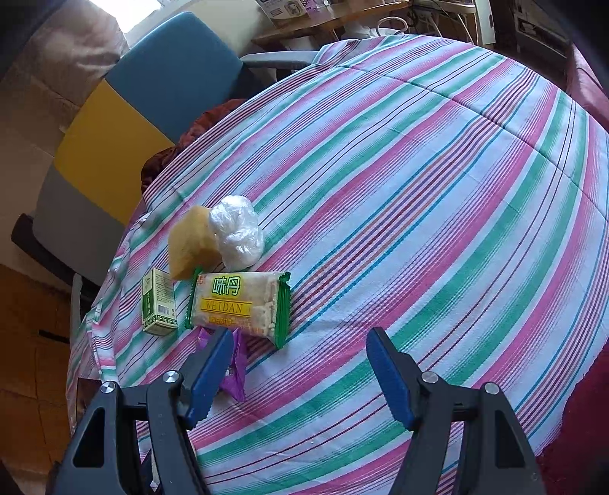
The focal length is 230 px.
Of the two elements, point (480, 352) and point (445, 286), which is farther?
point (445, 286)

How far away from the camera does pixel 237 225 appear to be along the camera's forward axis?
0.639ft

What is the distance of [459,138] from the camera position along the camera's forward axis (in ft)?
0.516

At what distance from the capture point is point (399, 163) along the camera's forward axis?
0.177 metres

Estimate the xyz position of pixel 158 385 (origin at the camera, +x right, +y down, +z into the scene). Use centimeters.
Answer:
(-5.0, 4.3, 6.5)

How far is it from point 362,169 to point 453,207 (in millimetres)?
87

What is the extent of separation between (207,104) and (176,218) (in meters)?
0.588

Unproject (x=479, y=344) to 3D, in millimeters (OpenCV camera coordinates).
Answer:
(111, 48, 107)

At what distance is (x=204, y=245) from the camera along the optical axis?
20.6 cm

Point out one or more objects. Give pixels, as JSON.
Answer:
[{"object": "purple wrapper", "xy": [232, 374]}]

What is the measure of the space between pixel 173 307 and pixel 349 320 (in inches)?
7.65

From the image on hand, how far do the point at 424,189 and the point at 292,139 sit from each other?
16.5 centimetres

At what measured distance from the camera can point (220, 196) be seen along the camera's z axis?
0.266 meters

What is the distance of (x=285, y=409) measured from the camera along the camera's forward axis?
5.81 inches

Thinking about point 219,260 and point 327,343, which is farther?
point 219,260

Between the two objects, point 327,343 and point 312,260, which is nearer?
point 327,343

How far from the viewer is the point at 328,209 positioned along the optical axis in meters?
0.192

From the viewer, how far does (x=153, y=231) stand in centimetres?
30.3
